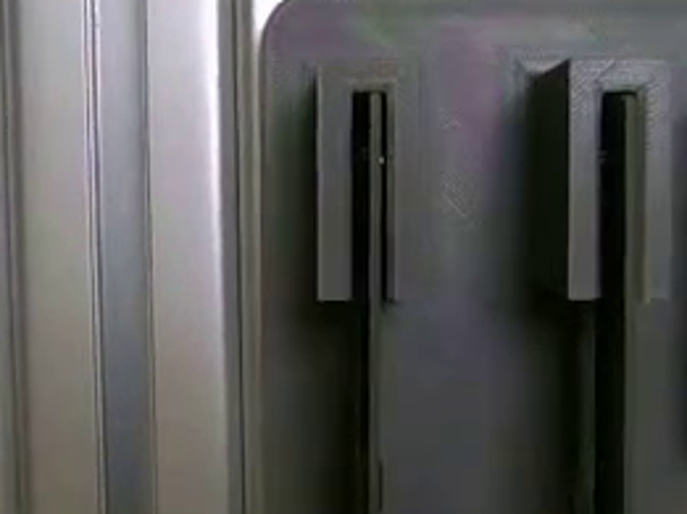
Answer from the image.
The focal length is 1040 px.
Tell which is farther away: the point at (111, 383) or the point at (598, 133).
Farther: the point at (111, 383)
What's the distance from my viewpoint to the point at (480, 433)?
Approximately 177 millimetres.
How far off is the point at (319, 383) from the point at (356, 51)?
About 57 millimetres, straight-line.
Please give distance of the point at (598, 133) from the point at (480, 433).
Just about 55 millimetres.
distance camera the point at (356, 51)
I'd estimate 174 millimetres.
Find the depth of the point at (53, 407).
Around 184 millimetres.
